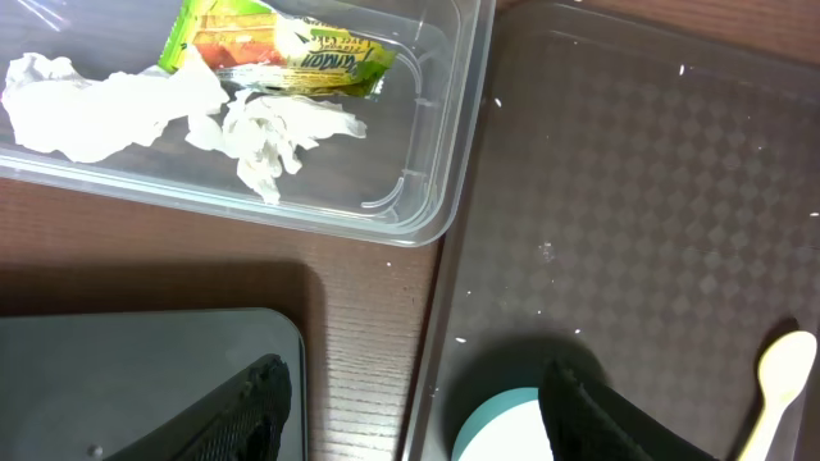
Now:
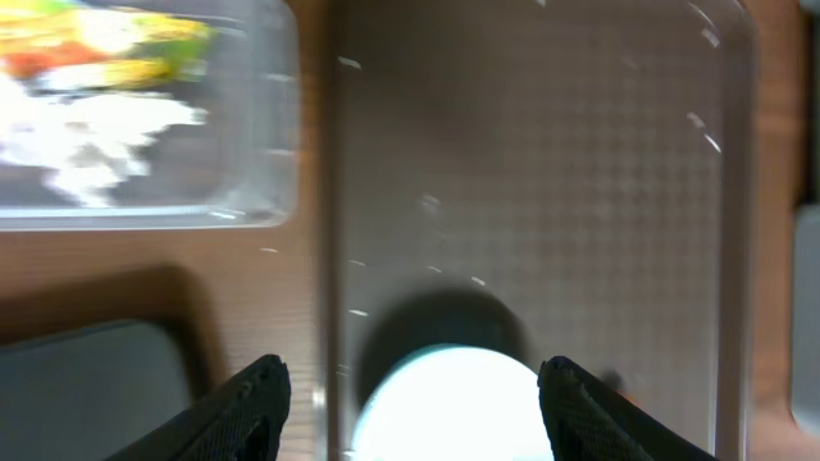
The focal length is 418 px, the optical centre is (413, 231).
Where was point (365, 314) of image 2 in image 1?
[463, 341]
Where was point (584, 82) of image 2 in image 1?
[708, 158]
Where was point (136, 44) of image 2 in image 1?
[313, 53]
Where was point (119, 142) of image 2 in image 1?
[291, 143]
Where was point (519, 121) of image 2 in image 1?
[640, 184]
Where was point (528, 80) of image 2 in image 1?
[655, 146]
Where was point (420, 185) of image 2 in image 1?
[539, 228]
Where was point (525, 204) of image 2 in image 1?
[633, 264]
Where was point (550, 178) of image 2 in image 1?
[660, 243]
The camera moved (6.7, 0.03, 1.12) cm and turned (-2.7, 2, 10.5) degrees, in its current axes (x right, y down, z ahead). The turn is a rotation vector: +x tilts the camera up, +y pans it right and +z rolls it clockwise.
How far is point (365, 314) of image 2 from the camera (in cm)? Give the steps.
Match in image 1: (463, 341)
Lens distortion: small
With the camera's turn undone = (463, 341) rotated by (2.7, -2, -10.5) degrees = (465, 310)
Parallax in x = 465 − 365 = 100 px
Pixels from centre = 465 − 413 = 52 px
Depth = (focal length × move right − pixels from centre × move ahead) ÷ parallax = (418 × 6.7 − 52 × 1.12) ÷ 100 = (2800.6 − 58.24) ÷ 100 = 2742.36 ÷ 100 = 27.4 cm
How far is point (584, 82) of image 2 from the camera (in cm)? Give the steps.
Match in image 1: (708, 158)
Lens distortion: small
With the camera's turn undone = (708, 158) rotated by (2.7, -2, -10.5) degrees = (671, 89)
Parallax in x = 671 − 584 = 87 px
Pixels from centre = 671 − 413 = 258 px
Depth = (focal length × move right − pixels from centre × move ahead) ÷ parallax = (418 × 6.7 − 258 × 1.12) ÷ 87 = (2800.6 − 288.96) ÷ 87 = 2511.64 ÷ 87 = 28.9 cm
